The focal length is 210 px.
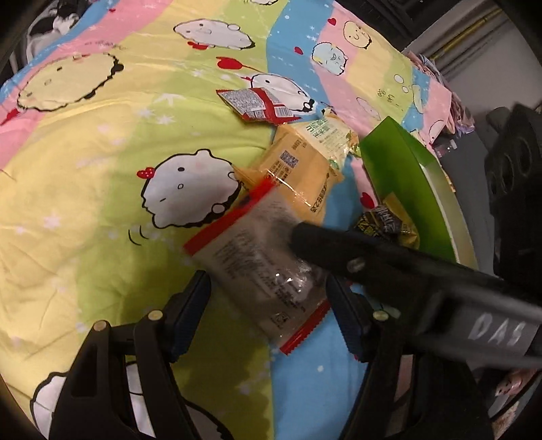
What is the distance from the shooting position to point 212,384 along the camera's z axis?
0.289 feet

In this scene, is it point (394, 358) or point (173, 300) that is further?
point (173, 300)

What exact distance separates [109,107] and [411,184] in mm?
320

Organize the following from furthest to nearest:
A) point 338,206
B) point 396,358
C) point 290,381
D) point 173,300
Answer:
point 338,206 > point 290,381 > point 173,300 > point 396,358

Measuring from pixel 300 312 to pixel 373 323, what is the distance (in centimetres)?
5.6

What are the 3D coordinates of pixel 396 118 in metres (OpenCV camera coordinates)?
(0.399, -0.328, 0.517)

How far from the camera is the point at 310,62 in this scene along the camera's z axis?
1.237 feet

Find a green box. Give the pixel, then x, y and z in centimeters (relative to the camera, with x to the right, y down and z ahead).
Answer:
(407,169), at (15.7, -6.0, 19.8)

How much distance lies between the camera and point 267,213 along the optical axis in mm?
127

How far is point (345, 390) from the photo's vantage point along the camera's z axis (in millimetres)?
118

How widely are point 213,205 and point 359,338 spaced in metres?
0.120

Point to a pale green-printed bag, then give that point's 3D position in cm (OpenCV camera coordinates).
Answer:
(325,135), at (5.8, -9.1, 20.4)

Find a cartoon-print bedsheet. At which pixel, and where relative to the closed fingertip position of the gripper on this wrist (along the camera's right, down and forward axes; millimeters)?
(102,203), offset (-111, -46, -28)

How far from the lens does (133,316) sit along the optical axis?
0.087 m

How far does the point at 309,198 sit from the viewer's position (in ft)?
0.469

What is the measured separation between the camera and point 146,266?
10.3cm

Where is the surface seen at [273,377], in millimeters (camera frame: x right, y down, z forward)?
(1, 100, 105)

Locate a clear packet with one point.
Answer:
[251,261]

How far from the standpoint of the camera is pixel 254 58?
0.267 meters

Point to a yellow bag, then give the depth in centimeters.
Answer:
[298, 173], 14.9 centimeters

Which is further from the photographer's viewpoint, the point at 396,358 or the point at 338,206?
the point at 338,206

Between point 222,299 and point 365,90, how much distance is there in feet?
2.055
